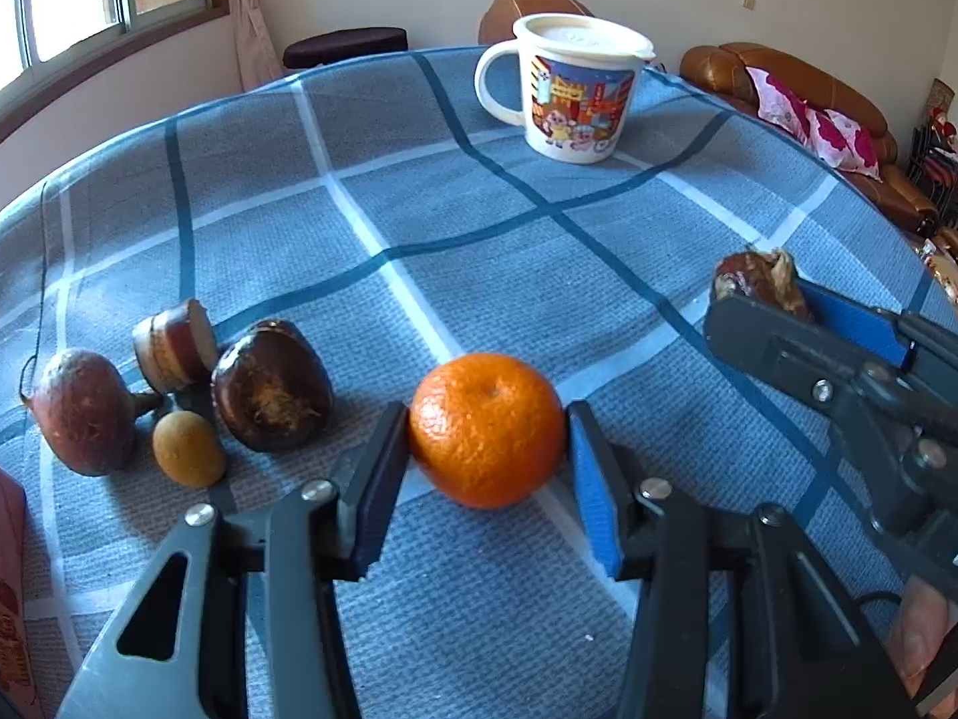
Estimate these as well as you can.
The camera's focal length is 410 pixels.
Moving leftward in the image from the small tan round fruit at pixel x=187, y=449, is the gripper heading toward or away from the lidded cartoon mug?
away from
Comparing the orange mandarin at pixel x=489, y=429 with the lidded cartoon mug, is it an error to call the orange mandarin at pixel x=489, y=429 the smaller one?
no
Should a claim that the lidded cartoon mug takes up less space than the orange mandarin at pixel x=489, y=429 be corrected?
yes
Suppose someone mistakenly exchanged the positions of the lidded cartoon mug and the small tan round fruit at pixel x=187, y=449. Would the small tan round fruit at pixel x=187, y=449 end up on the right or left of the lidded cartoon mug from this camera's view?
right
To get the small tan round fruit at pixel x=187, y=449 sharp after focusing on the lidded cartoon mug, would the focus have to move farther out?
no
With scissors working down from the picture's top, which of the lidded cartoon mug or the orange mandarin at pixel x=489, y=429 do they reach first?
the lidded cartoon mug
